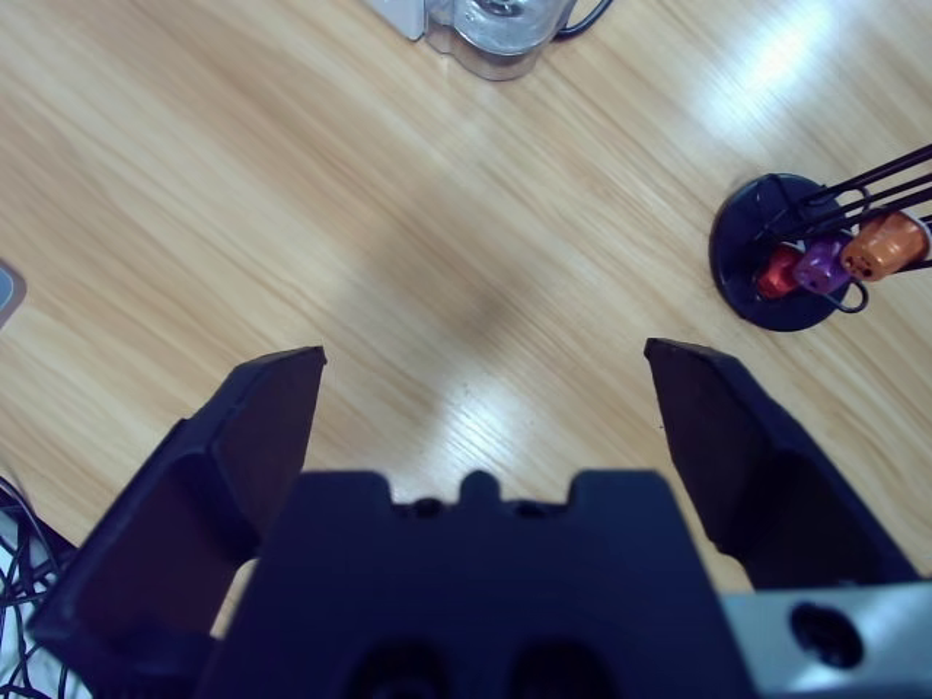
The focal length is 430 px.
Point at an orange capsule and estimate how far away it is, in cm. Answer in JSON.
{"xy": [891, 241], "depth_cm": 20.3}
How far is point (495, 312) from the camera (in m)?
0.289
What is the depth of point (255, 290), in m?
0.272
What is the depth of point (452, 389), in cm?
28.7
